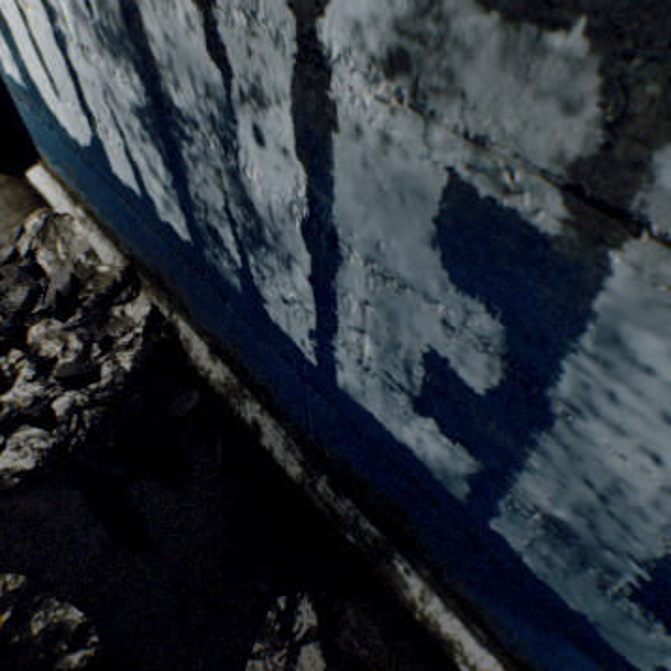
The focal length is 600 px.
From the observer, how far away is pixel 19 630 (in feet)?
5.94

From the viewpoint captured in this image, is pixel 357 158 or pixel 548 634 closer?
pixel 357 158

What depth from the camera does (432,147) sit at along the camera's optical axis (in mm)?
821

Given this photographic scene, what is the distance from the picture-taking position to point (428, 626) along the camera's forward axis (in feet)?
6.04

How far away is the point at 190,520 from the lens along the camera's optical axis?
6.87 ft

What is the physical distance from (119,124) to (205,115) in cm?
65

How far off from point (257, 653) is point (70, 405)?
1146 mm

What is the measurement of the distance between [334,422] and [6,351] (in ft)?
5.53

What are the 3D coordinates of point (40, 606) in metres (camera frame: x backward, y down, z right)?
(-1.89, 0.92, -1.00)

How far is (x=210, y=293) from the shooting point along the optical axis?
2.01m

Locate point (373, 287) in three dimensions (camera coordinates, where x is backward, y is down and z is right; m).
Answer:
(-1.14, -0.09, 0.06)

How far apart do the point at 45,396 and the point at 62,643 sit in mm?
946

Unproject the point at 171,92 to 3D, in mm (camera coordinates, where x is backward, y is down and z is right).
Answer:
(-1364, -555, -384)

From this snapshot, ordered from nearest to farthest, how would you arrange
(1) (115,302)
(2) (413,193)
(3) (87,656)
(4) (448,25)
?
(4) (448,25), (2) (413,193), (3) (87,656), (1) (115,302)

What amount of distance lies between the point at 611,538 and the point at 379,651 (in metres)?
1.10

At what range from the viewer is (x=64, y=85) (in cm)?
202

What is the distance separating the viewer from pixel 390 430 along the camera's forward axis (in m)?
1.45

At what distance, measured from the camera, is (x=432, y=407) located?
1225mm

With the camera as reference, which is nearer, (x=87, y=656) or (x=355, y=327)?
(x=355, y=327)

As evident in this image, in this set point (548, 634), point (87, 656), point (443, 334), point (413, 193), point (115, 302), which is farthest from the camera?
point (115, 302)

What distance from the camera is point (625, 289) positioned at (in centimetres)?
71

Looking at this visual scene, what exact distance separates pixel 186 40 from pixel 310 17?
425 mm

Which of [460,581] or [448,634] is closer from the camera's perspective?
[460,581]
